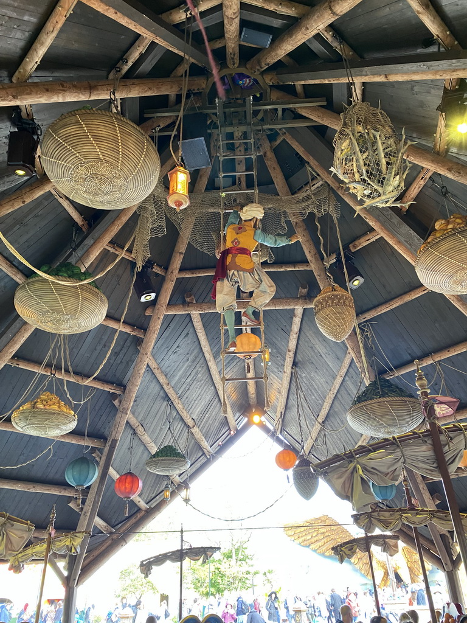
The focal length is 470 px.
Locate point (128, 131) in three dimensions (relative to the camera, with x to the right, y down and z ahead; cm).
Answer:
(-63, -108, 283)

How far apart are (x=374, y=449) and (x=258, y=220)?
2697 mm

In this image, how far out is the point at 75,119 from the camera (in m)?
2.75

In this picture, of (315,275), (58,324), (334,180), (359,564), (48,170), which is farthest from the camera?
(359,564)

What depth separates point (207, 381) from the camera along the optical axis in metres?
9.70

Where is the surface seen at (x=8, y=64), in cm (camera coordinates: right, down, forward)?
(-169, -185, 355)

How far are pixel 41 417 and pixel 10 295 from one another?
1701 mm

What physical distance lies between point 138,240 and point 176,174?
66.9 inches

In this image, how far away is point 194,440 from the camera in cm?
1078

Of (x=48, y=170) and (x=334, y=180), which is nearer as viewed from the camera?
(x=48, y=170)

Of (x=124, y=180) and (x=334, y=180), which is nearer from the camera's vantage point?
(x=124, y=180)

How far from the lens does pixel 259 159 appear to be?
6.61 meters

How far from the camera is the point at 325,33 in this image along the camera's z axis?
161 inches

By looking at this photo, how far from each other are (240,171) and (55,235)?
246 centimetres

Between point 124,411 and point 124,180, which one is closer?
point 124,180

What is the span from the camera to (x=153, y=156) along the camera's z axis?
118 inches

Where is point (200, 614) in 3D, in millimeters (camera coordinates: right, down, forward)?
(-979, 9125, 14219)

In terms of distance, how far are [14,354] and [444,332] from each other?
596 centimetres

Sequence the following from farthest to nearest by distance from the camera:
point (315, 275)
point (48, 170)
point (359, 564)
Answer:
point (359, 564) > point (315, 275) > point (48, 170)

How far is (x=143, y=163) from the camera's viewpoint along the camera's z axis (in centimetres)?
293

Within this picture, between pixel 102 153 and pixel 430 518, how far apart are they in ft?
19.4

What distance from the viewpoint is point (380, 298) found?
22.7 ft

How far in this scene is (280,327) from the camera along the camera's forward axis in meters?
8.89
